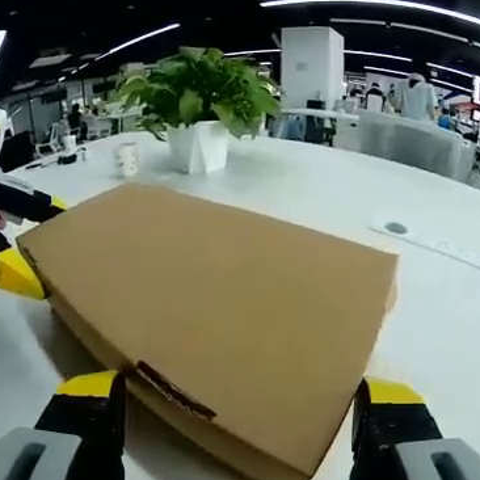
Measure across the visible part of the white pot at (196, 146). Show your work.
True size ≈ 13.7 cm
Edges: (171, 153), (227, 143)
Size in the image = sqrt((227 - 171)^2 + (153 - 143)^2) = 57 px
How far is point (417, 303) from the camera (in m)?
0.253
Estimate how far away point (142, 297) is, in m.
0.132
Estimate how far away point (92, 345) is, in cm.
13.2
